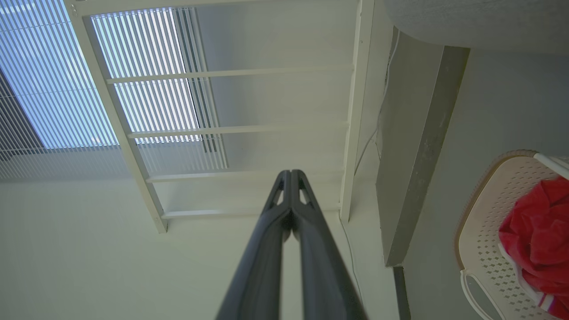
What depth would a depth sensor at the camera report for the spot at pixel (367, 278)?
Roughly 0.926 m from the viewpoint.
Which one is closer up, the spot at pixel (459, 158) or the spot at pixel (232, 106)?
It's the spot at pixel (459, 158).
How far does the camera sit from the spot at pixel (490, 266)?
Looks like 0.411 m.
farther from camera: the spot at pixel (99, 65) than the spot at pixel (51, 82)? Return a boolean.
false
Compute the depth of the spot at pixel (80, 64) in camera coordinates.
Its depth is about 0.905 m.
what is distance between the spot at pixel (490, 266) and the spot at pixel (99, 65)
Just about 1.161 m.
